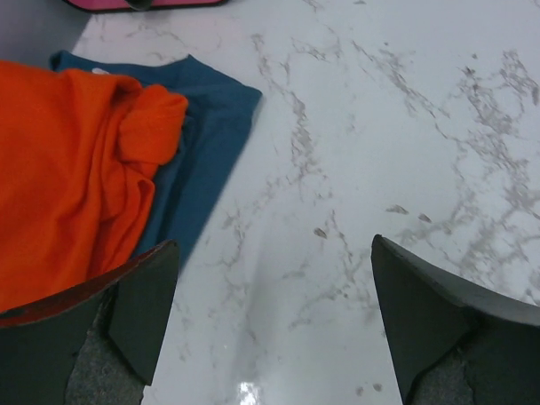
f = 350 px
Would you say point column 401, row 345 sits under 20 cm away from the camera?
yes
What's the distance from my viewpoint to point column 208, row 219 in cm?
approximately 27.9 cm
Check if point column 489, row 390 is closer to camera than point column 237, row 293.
yes
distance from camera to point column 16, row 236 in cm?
approximately 24.1 cm
